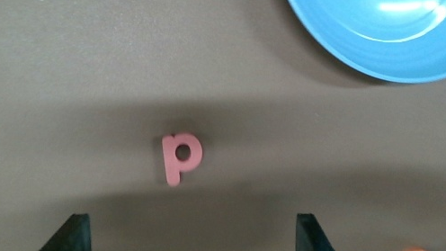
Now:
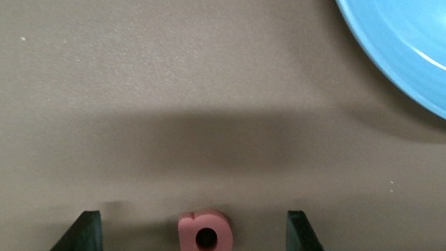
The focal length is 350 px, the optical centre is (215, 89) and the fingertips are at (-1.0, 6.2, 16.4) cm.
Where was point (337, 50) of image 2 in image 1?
[281, 17]
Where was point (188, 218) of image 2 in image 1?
[169, 136]
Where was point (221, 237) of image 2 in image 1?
[194, 151]
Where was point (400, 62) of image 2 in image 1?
[325, 28]
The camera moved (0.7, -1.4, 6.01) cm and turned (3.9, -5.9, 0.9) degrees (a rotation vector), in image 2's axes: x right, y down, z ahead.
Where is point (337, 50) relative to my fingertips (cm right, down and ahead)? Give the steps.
In image 1: (281, 17)
Lens distortion: small
Without the rotation = (281, 17) rotated by (-3.9, 5.9, -0.9) degrees = (317, 39)
Shift in x = 317 − 337 = -20 px
Pixels from centre = 317 − 215 = 102 px
Depth = (focal length × move right − pixels from centre × move ahead) ÷ shift = (350 × 0.7 − 102 × 6.01) ÷ (-20) = (245 − 613.02) ÷ (-20) = -368.02 ÷ (-20) = 18.4 cm
Right of the camera = (x − centre x) × depth ÷ focal length = (337 − 215) × 18.4 ÷ 350 = 6.4 cm
Down from the camera = (y − centre y) × depth ÷ focal length = (50 − 89) × 18.4 ÷ 350 = -2.1 cm
From the fingertips = (right, down, depth) − fingertips = (6.4, -2.1, 18.4) − (-1.0, 6.2, 16.4) = (7.4, -8.3, 2.0) cm
If I closed now, would that point be between the fingertips? no
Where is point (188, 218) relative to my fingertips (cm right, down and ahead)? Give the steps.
In image 1: (169, 136)
Lens distortion: small
Without the rotation = (169, 136) rotated by (-3.9, 5.9, -0.9) degrees = (206, 160)
Shift in y = 160 − 218 = -58 px
Pixels from centre = 160 − 89 = 71 px
Depth = (focal length × move down − pixels from centre × move ahead) ÷ shift = (350 × (-1.4) − 71 × 6.01) ÷ (-58) = (-490 − 426.71) ÷ (-58) = -916.71 ÷ (-58) = 15.8 cm
Right of the camera = (x − centre x) × depth ÷ focal length = (188 − 215) × 15.8 ÷ 350 = -1.2 cm
Down from the camera = (y − centre y) × depth ÷ focal length = (218 − 89) × 15.8 ÷ 350 = 5.8 cm
From the fingertips = (right, down, depth) − fingertips = (-1.2, 5.8, 15.8) − (-1.0, 6.2, 16.4) = (-0.2, -0.4, -0.6) cm
If I closed now, would that point be between the fingertips? yes
